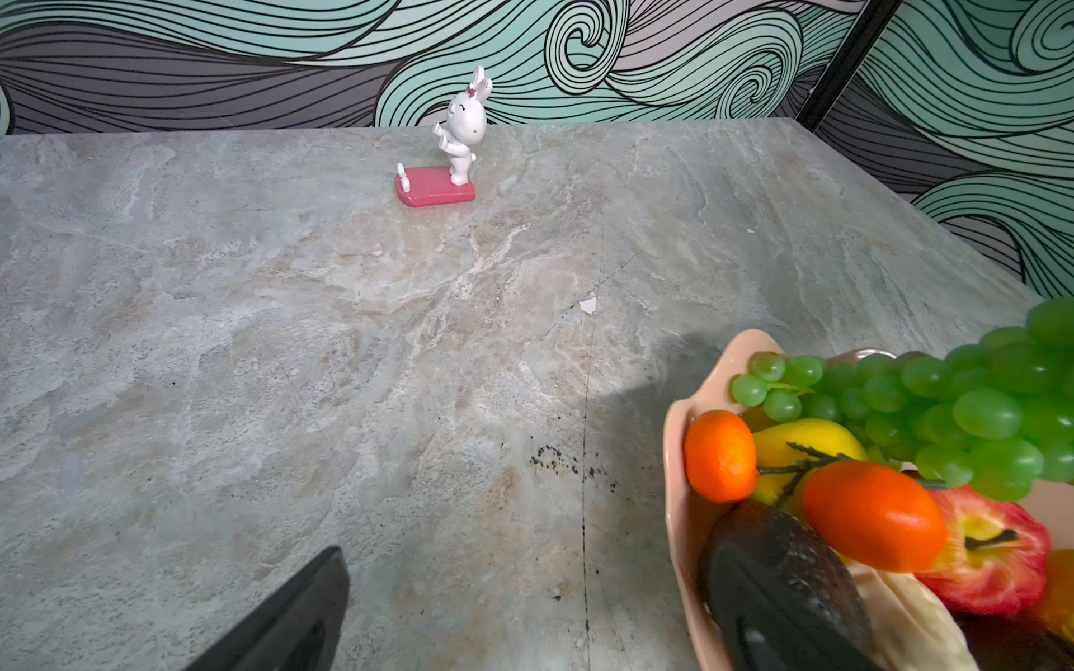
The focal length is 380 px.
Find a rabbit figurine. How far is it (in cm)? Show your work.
Pixel: (459, 133)
Edge pixels: (446, 118), (485, 131)
Apparent size = √((485 - 446)² + (131 - 118)²) = 41 px
True size ≈ 3.7 cm
Depth = focal length × true size / apparent size = 380 × 3.7 / 41 = 34.3 cm
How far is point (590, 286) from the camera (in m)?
0.347
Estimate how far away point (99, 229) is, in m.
0.302
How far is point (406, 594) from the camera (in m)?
0.194
